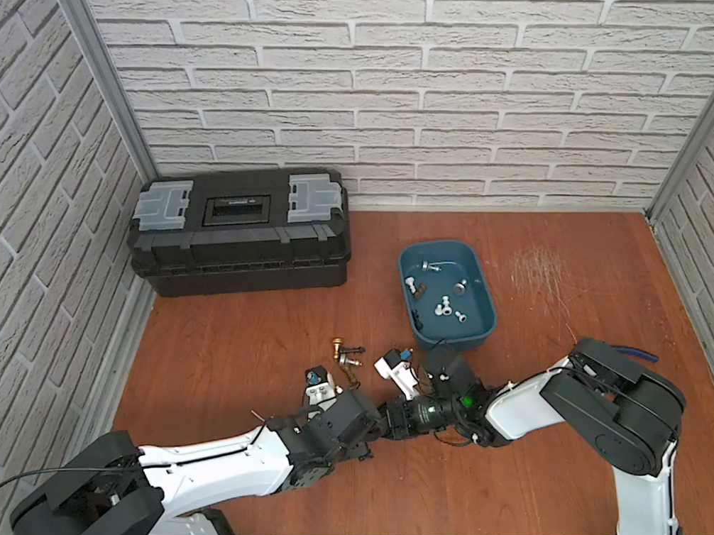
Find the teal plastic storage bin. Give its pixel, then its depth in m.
(451, 302), 1.057 m
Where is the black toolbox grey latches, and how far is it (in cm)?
(203, 231), 94.8 cm
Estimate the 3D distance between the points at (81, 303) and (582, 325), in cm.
95.5
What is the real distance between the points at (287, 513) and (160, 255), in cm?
50.7
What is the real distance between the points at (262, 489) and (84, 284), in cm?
58.8
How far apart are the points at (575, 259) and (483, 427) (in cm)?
55.2
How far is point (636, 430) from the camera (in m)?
0.51
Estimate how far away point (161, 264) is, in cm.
96.9
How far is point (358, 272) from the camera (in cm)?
111.0
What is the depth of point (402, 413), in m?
0.81
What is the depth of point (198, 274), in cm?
97.9
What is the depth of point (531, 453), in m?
0.87
